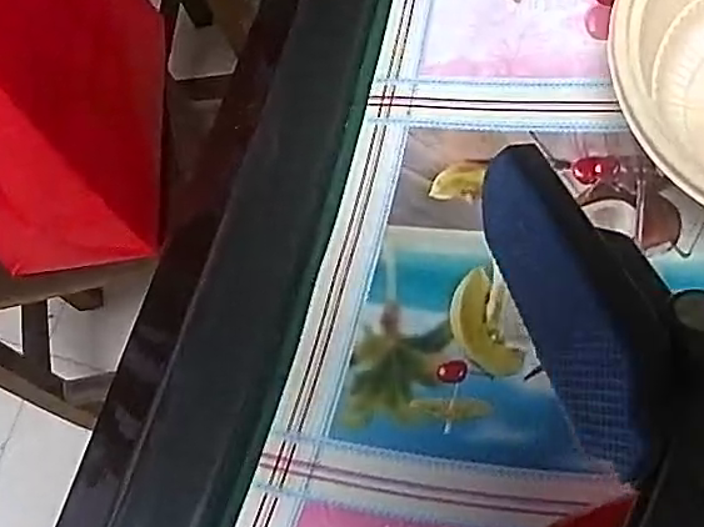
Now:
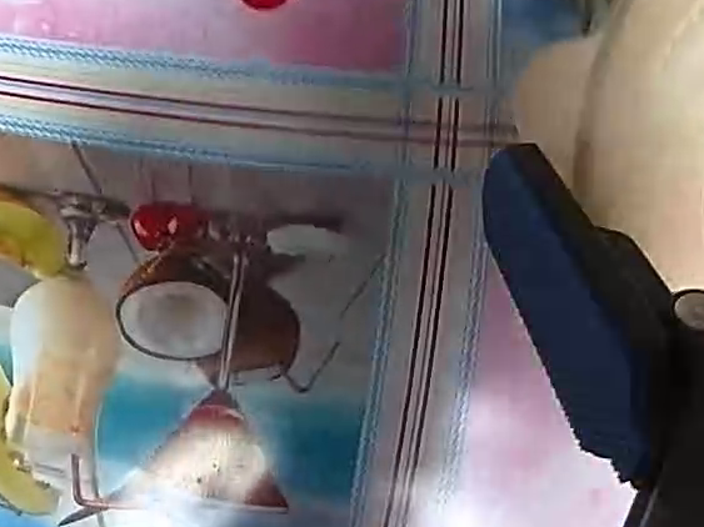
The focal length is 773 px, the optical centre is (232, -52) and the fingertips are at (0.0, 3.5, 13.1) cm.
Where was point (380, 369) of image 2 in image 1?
out of view
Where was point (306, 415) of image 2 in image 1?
[688, 270]
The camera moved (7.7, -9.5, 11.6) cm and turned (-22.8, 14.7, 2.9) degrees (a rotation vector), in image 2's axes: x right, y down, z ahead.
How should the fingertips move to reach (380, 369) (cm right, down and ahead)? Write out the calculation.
Match in image 1: out of view, so can't triangulate
Depth ~ 14.6 cm
Right of the camera ~ 3.2 cm
Down from the camera ~ 9.1 cm
From the fingertips = (right, down, depth) - fingertips = (3.2, 9.1, 14.6) - (0.0, 3.5, 13.1) = (3.2, 5.6, 1.5) cm
Is that point where the fingertips would close? no
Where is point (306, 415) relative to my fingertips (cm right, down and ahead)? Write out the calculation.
Match in image 1: (688, 270)
Lens distortion: large, but it mostly cancels out here
Without the rotation = (688, 270) rotated by (22.8, -14.7, -2.9) degrees = (435, -85)
Shift in y = -85 - 415 = -500 px
Pixels from centre = -85 - (-52) = -33 px
Depth = (focal length * move down - pixels from centre * move ahead) / shift = (773 * (-9.5) - (-33) * 11.6) / (-500) = (-7343.5 - (-382.8)) / (-500) = -6960.7 / (-500) = 13.9 cm
Right of the camera ~ 1.6 cm
Down from the camera ~ 9.7 cm
From the fingertips = (right, down, depth) - fingertips = (1.6, 9.7, 13.9) - (0.0, 3.5, 13.1) = (1.6, 6.2, 0.8) cm
Is that point where the fingertips would close? no
